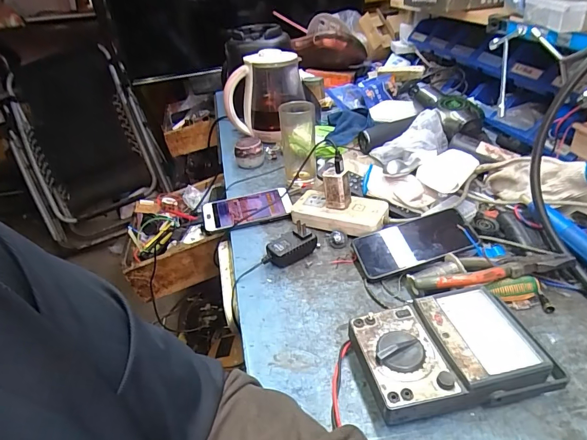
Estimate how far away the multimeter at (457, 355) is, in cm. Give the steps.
Edge pixels: (369, 387), (546, 350)
Real size across the view ≈ 18.7 cm
Size in pixels = √((546 - 369)² + (387 - 350)²) = 181 px
Focal length ≈ 400 px
Distance from the camera = focal length · real size / size in pixels = 400 · 18.7 / 181 = 41.3 cm
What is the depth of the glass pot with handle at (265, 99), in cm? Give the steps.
Edge pixels: (264, 48), (264, 142)
Real size across the view ≈ 22.0 cm
Size in pixels = 142 - 48 = 94 px
Distance from the camera = focal length · real size / size in pixels = 400 · 22.0 / 94 = 93.6 cm
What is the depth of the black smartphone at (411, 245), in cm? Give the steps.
Edge pixels: (356, 259), (465, 222)
Real size across the view ≈ 16.1 cm
Size in pixels = √((465 - 356)² + (259 - 222)²) = 115 px
Distance from the camera = focal length · real size / size in pixels = 400 · 16.1 / 115 = 56.0 cm
